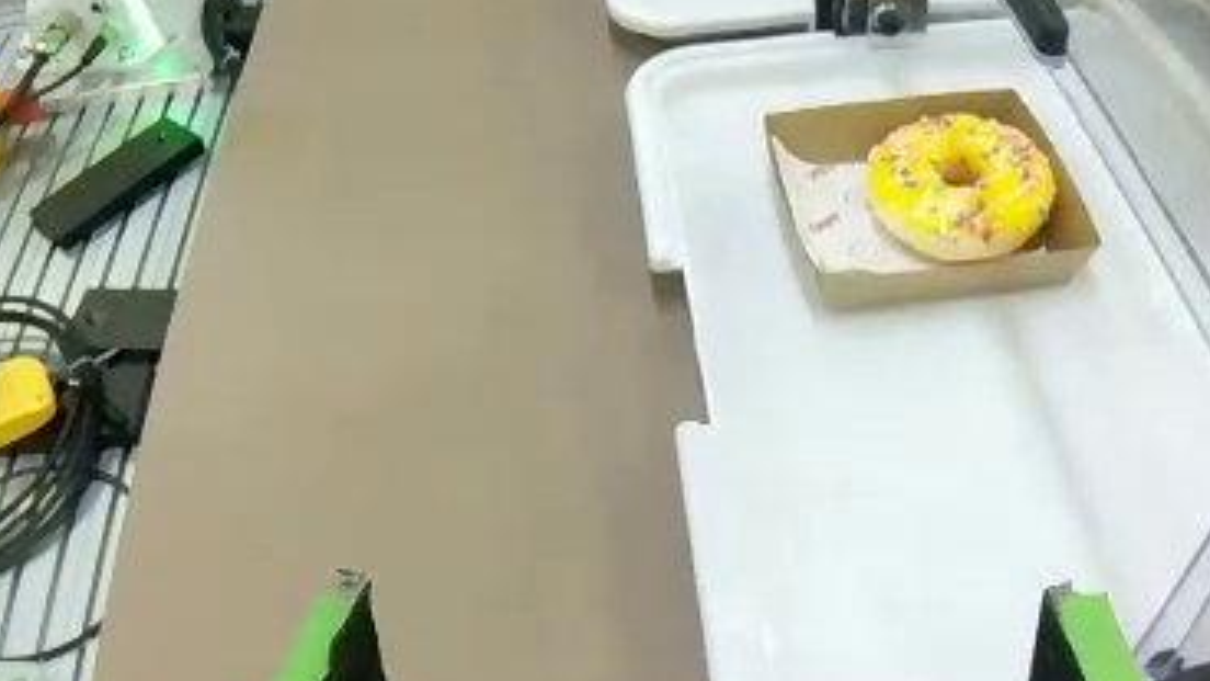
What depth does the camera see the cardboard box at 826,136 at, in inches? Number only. 24.8
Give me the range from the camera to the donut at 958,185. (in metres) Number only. 0.599
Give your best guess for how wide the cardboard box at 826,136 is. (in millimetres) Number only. 148
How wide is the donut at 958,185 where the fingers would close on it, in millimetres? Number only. 92
